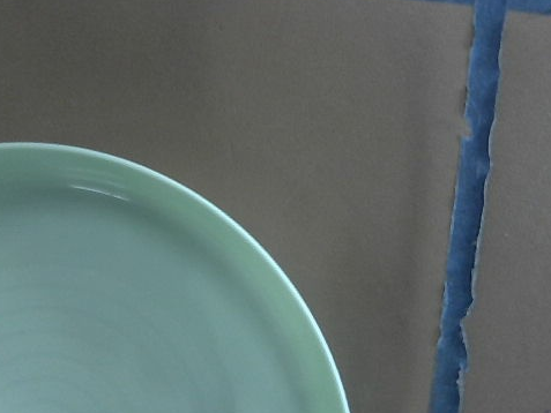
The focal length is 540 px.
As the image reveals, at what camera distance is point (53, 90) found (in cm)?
16.8

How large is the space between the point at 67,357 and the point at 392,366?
0.321 feet

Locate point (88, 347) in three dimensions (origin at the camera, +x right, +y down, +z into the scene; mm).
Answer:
(-56, 42, 161)

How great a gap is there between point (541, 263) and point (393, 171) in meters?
0.053

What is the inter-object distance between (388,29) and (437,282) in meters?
0.080

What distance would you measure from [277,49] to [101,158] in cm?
6.4

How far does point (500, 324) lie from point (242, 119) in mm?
101

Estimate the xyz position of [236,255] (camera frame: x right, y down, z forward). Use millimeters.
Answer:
(-11, 14, 157)

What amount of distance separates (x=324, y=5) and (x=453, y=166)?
6.5 centimetres

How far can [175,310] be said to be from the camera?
0.160 m

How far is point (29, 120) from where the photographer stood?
0.168m

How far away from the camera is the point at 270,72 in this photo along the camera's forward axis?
168 millimetres

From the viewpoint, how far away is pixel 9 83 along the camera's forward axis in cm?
16.8

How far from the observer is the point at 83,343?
0.527ft

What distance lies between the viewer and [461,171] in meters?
0.167

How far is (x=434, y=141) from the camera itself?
167 mm

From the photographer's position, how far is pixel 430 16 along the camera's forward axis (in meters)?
0.168

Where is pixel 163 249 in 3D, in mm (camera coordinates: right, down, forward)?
(-33, 13, 159)
